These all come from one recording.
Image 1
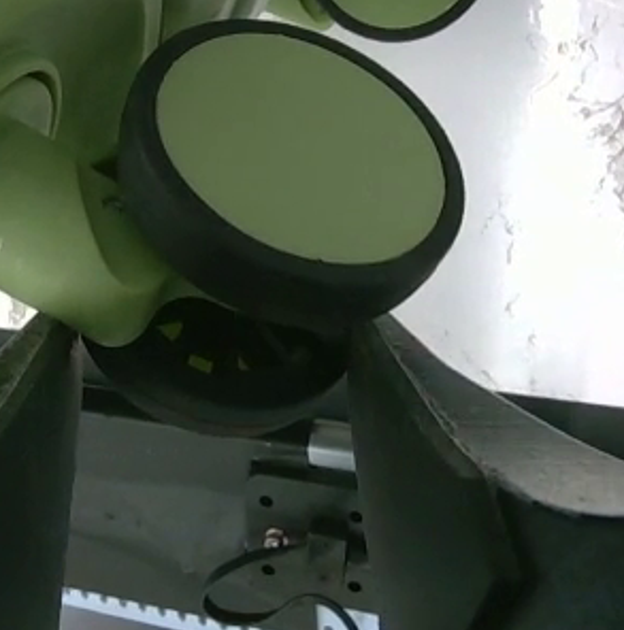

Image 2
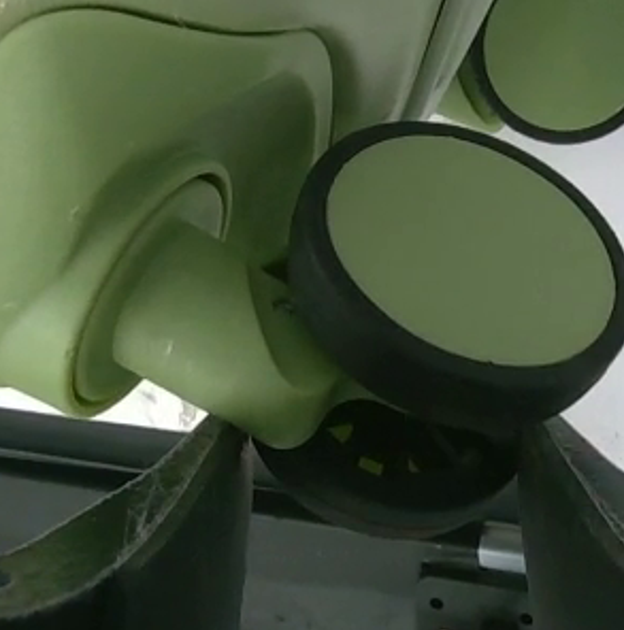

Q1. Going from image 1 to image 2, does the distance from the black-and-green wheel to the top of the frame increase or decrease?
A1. increase

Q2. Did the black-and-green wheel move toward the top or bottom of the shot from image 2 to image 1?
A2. top

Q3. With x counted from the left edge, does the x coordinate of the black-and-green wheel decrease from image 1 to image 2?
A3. no

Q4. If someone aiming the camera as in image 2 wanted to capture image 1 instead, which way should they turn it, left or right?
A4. right

